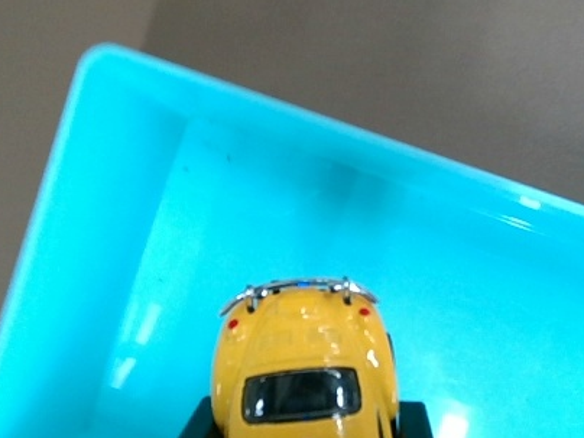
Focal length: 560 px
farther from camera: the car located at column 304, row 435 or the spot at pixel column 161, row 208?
spot at pixel column 161, row 208
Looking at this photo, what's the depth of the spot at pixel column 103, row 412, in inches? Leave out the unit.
14.4
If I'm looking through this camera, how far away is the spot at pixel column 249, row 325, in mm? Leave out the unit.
146
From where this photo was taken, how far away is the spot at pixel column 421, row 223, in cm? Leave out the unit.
32.8
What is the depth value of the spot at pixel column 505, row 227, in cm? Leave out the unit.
31.8
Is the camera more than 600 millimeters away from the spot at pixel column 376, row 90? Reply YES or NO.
NO.
